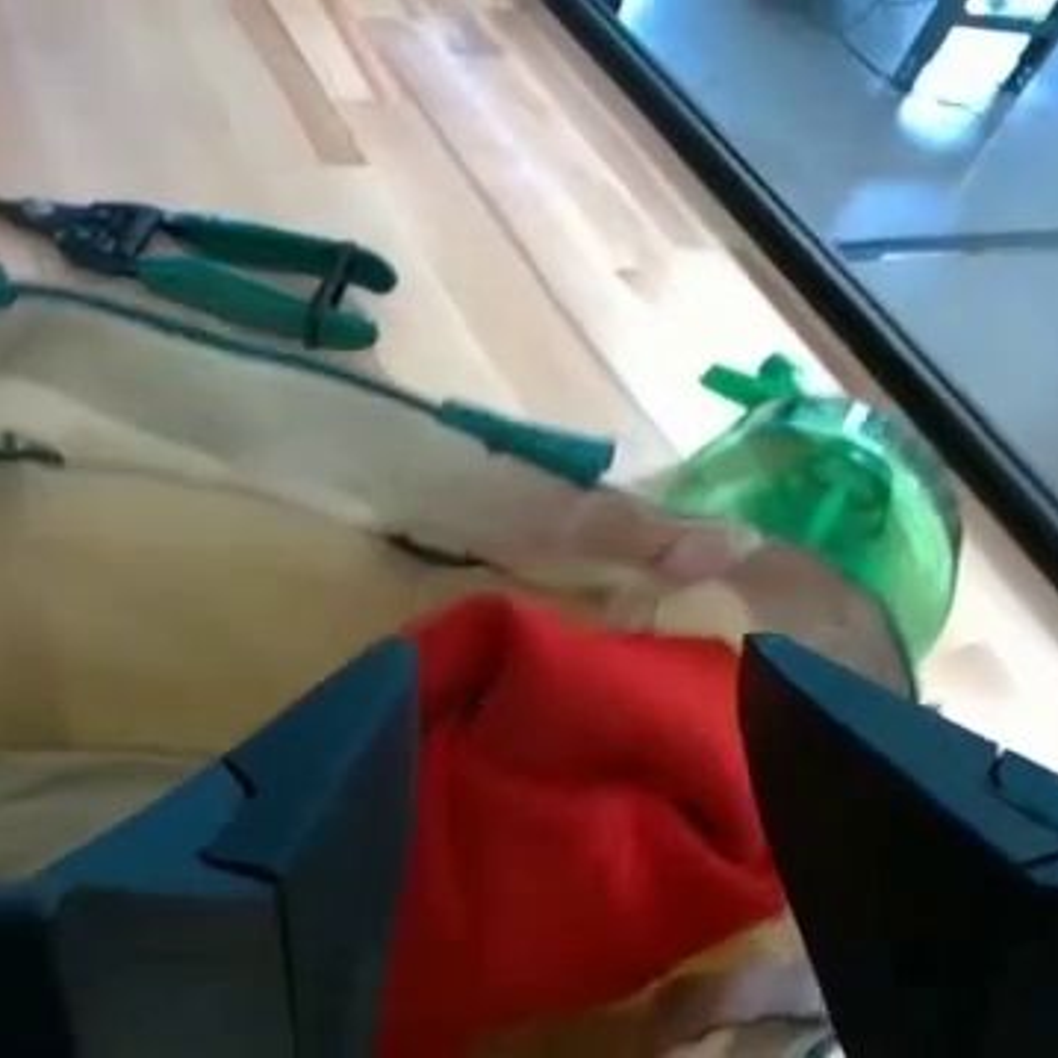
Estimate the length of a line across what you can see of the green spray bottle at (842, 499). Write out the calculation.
Physical size ≈ 7.5 cm
Edge pixels: (729, 428), (956, 571)
Size in pixels = sqrt((956 - 729)^2 + (571 - 428)^2) = 268 px
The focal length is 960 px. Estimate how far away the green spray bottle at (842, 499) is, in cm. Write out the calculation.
Depth = focal length * physical size / size in pixels = 960 * 7.5 / 268 = 26.9 cm
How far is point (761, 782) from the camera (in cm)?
9.8
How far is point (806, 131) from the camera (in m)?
2.646
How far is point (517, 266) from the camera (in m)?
0.422
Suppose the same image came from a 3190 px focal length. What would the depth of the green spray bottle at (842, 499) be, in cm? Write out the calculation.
Depth = focal length * physical size / size in pixels = 3190 * 7.5 / 268 = 89.3 cm
